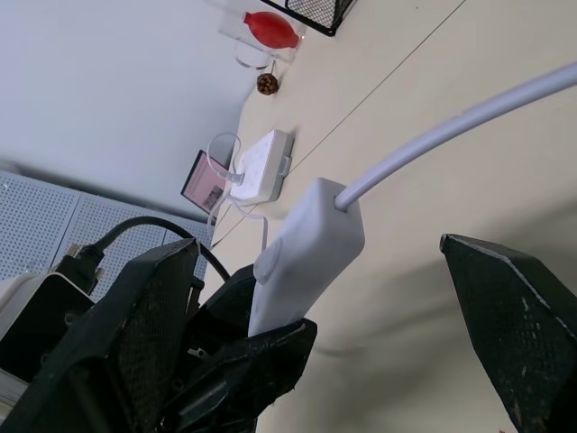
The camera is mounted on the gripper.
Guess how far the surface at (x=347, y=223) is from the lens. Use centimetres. 9
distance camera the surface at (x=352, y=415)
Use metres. 0.19
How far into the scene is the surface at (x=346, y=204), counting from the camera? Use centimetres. 9
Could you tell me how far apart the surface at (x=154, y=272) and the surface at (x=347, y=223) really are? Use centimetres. 5
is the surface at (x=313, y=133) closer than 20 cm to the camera no
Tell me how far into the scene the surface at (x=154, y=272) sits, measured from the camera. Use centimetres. 7
